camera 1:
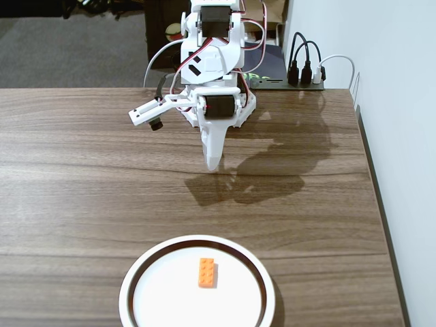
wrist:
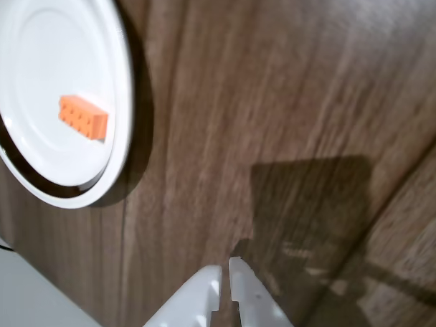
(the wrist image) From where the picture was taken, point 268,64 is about 12.5 centimetres away.
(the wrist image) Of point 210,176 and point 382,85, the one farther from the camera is point 210,176.
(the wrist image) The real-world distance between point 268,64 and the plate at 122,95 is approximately 8.0 centimetres.
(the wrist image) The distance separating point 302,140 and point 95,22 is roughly 13.8 centimetres.
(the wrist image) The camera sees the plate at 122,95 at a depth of 13.8 centimetres.
